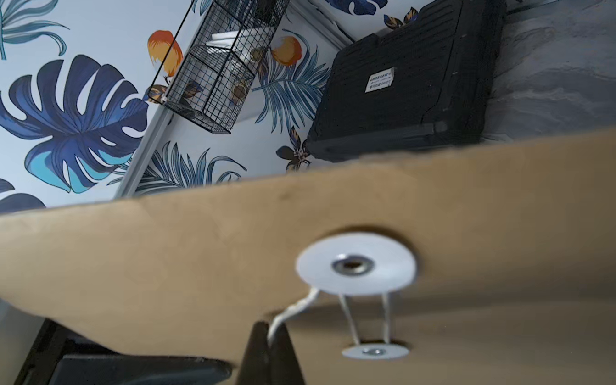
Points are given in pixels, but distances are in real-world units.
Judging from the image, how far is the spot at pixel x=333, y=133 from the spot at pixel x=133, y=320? 0.594 metres
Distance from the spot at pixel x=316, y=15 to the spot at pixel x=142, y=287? 0.822 metres
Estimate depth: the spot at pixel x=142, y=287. 0.091 metres
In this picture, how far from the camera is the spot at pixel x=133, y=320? 0.113 metres
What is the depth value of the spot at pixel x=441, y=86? 0.494 metres
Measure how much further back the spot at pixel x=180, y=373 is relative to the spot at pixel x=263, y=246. 0.078 metres
